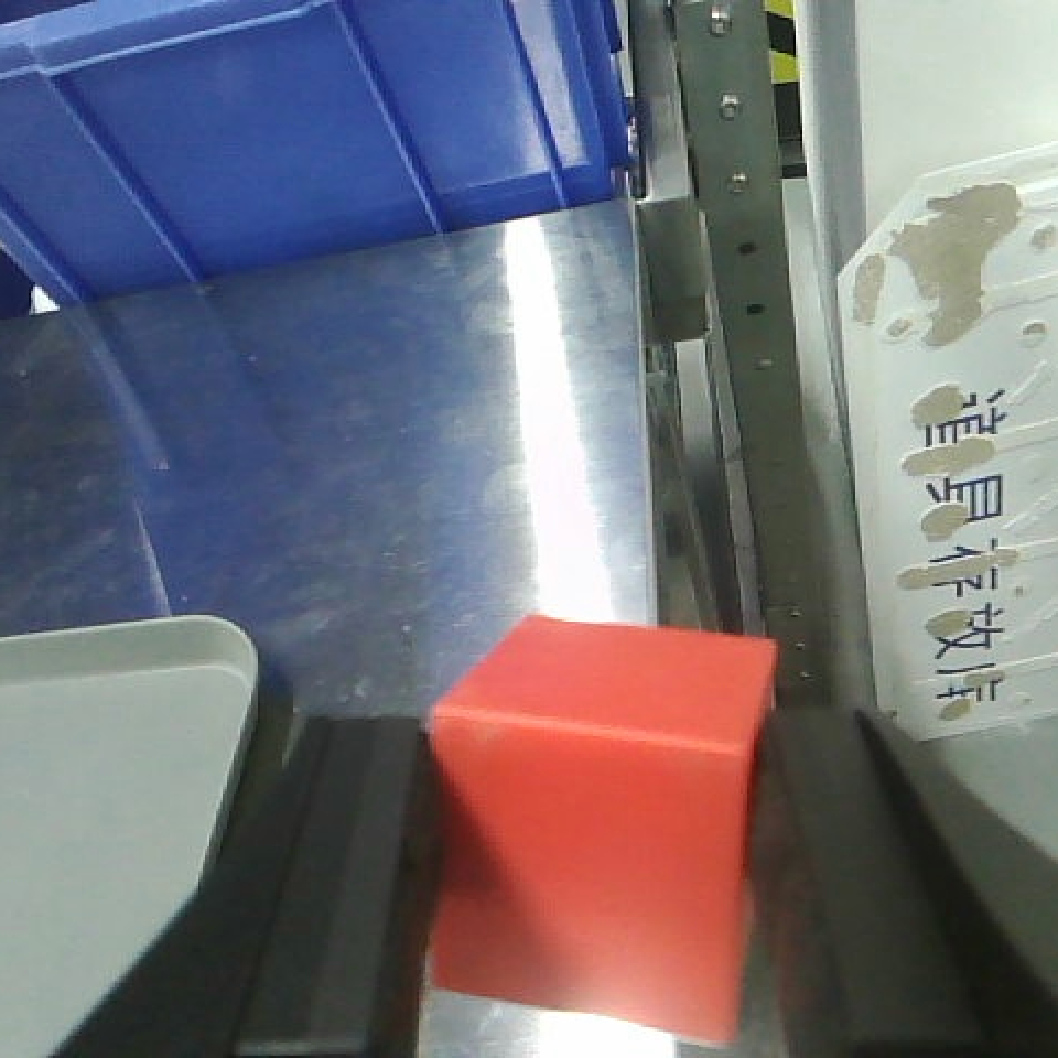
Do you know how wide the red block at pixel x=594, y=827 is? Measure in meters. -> 0.031 meters.
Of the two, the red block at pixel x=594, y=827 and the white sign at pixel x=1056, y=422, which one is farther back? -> The white sign.
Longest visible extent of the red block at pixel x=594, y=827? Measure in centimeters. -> 4.3 centimeters.
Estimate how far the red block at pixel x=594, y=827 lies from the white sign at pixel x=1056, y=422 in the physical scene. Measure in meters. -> 0.812 meters.
